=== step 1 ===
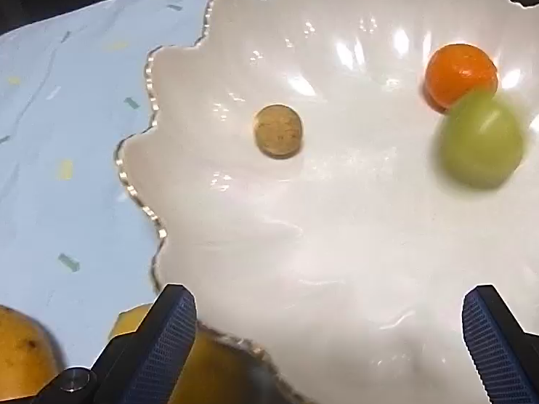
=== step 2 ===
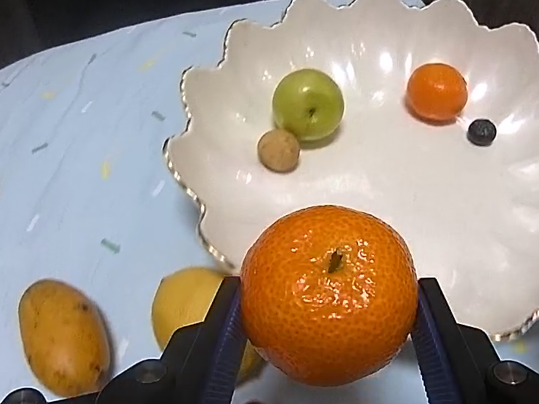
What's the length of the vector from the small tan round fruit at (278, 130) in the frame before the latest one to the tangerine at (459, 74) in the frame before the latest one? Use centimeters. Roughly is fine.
11 cm
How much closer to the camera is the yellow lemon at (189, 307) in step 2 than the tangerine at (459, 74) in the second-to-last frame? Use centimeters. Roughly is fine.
7 cm
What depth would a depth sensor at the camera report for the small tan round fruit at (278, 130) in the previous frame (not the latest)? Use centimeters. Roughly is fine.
23 cm
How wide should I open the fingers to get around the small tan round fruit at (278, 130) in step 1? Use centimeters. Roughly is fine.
3 cm
